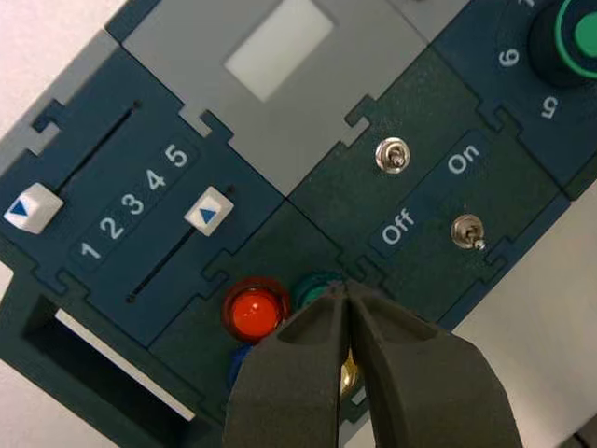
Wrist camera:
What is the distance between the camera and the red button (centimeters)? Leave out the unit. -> 18.7
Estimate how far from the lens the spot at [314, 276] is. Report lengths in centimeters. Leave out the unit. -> 19.3
